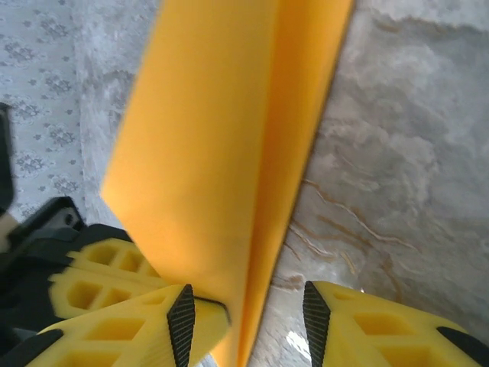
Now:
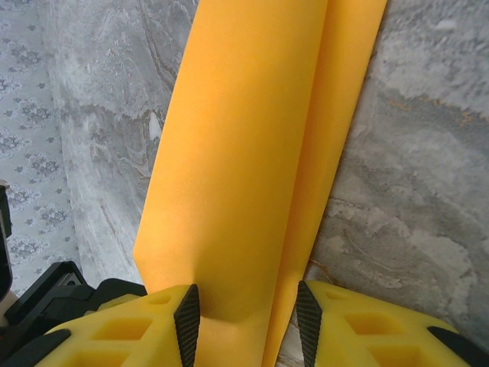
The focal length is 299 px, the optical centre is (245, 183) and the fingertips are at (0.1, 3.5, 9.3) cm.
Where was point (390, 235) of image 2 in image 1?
[373, 143]
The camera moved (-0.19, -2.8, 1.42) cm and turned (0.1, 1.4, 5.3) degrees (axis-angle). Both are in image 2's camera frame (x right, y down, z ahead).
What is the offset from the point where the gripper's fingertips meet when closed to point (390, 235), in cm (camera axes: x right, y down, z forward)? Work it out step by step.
In image 1: (373, 143)
Lens distortion: small
Without the rotation = (373, 143) rotated by (-0.1, -1.4, -5.3) degrees = (360, 133)
Disparity in y = 133 - 235 = -102 px
Pixels from centre = 133 - 183 = -50 px
Depth = (focal length * move down - pixels from centre * move ahead) / disparity = (299 * (-2.8) - (-50) * 1.42) / (-102) = (-837.2 - (-71)) / (-102) = -766.2 / (-102) = 7.5 cm
Right of the camera = (x - centre x) * depth / focal length = (390 - 245) * 7.5 / 299 = 3.6 cm
Down from the camera = (y - centre y) * depth / focal length = (235 - 183) * 7.5 / 299 = 1.3 cm
Offset = (right, down, depth) - fingertips = (3.6, 1.3, 7.5) - (0.1, 3.5, 9.3) = (3.5, -2.2, -1.8) cm
Between the fingers? no
